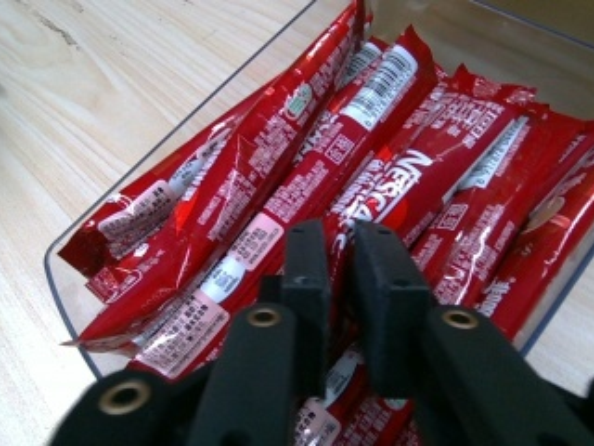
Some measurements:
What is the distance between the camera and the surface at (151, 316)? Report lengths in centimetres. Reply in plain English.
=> Close to 11.2 cm.
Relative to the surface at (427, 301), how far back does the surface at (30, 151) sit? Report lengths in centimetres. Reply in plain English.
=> About 16.1 cm.
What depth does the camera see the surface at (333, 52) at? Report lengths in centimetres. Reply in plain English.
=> About 13.9 cm.
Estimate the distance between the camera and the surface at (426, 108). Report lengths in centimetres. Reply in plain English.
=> 14.0 cm, roughly.
